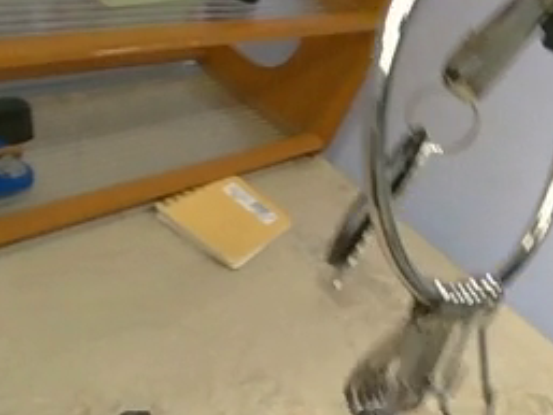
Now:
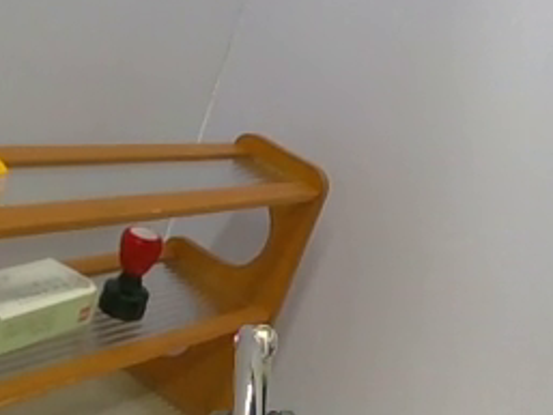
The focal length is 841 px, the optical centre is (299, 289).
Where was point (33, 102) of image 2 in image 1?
out of view
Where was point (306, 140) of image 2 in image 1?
out of view
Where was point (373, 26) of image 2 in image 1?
out of view
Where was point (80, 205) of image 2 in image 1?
out of view
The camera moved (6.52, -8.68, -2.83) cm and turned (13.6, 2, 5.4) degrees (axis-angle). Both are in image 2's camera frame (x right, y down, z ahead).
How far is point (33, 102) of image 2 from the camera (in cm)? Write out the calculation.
Same point in image 1: out of view, so can't triangulate
Depth ≈ 71.2 cm
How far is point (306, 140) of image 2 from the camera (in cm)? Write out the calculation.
Same point in image 1: out of view, so can't triangulate
Depth ≈ 85.6 cm
